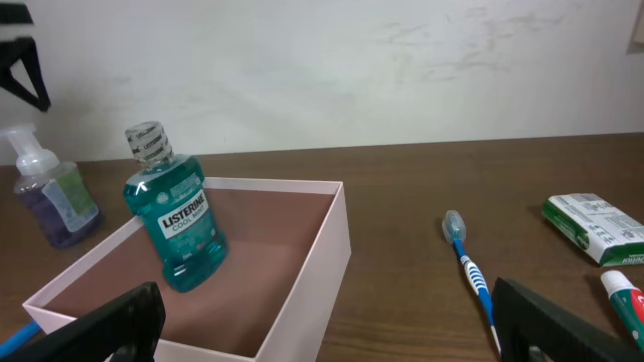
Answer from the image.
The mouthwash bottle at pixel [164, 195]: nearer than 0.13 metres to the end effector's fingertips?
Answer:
Nope
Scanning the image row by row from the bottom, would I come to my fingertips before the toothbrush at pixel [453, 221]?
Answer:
Yep
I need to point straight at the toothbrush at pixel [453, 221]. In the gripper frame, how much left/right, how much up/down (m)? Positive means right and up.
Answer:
0.146, -0.120
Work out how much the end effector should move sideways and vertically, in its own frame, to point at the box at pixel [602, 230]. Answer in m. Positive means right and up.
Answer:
0.266, -0.099
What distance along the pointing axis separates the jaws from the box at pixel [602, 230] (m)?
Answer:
0.188
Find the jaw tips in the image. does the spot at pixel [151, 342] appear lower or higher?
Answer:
Lower
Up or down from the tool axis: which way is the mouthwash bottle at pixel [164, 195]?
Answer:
down
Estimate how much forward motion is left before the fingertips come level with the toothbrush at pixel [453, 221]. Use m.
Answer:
0.236
